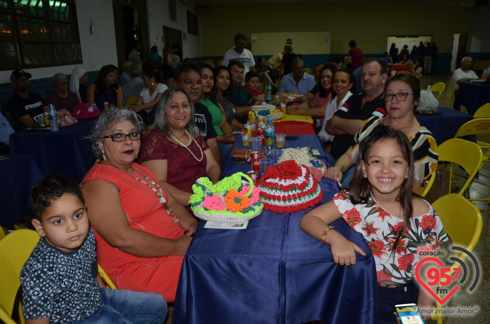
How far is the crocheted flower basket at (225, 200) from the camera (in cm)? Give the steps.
Opposite edges: (188, 202), (262, 202)
Physical size ≈ 35.8 cm
Size in the image = 262 - 188 = 74 px
Focal length ≈ 340 px
Depth = focal length × physical size / size in the image = 340 × 35.8 / 74 = 164.5 cm
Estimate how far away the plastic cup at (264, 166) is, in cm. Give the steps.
Opposite edges: (263, 157), (263, 174)
Physical size ≈ 11.3 cm
Size in the image = 174 - 157 = 17 px
Depth = focal length × physical size / size in the image = 340 × 11.3 / 17 = 226.0 cm
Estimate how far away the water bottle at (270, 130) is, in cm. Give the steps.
Opposite edges: (269, 117), (270, 147)
Physical size ≈ 25.3 cm
Size in the image = √((270 - 269)² + (147 - 117)²) = 30 px
Depth = focal length × physical size / size in the image = 340 × 25.3 / 30 = 286.7 cm
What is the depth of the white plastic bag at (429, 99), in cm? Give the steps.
Opposite edges: (429, 85), (429, 111)
Physical size ≈ 32.7 cm
Size in the image = 111 - 85 = 26 px
Depth = focal length × physical size / size in the image = 340 × 32.7 / 26 = 427.6 cm
